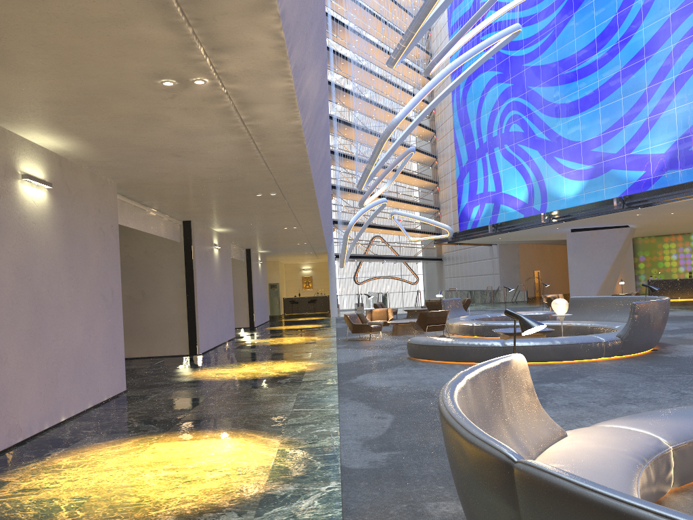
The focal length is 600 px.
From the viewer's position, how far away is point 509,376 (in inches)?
154

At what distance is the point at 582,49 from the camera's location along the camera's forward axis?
29.2 metres

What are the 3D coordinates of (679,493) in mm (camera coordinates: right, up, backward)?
(2253, -1437, -4054)

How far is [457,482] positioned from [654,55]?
27.9m

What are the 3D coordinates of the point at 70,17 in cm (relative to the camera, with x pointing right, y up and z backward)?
(-189, 180, -411)

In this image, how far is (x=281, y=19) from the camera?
432 cm

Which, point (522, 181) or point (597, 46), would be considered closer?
point (597, 46)

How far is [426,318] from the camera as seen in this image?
1612cm

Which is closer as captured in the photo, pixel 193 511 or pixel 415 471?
pixel 193 511

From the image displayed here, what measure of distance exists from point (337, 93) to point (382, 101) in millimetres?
6302

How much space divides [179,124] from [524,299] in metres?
36.3

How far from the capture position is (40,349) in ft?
23.3

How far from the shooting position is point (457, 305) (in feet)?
62.9

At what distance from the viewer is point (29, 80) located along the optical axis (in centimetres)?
522

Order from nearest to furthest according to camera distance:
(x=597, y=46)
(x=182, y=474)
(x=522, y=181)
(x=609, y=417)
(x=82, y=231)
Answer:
(x=182, y=474), (x=609, y=417), (x=82, y=231), (x=597, y=46), (x=522, y=181)

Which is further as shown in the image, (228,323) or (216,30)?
(228,323)

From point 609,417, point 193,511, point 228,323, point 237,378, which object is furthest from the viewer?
point 228,323

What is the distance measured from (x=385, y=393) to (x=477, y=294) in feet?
144

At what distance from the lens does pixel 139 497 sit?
15.0 feet

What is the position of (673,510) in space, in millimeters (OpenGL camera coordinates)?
(703, -495, -1289)

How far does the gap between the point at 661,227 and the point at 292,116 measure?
32317 millimetres

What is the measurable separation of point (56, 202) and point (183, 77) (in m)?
3.38

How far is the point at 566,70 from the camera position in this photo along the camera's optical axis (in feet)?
99.6
